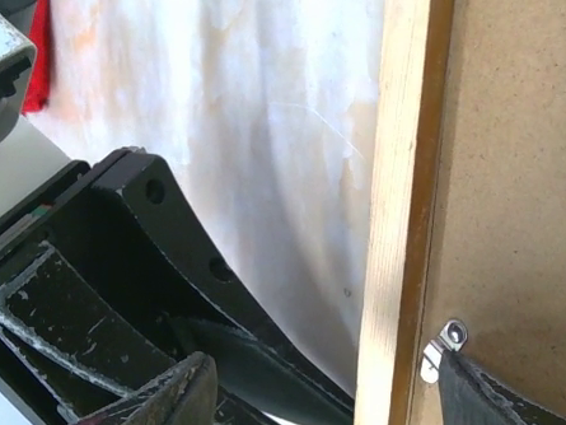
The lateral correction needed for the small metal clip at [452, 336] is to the right.
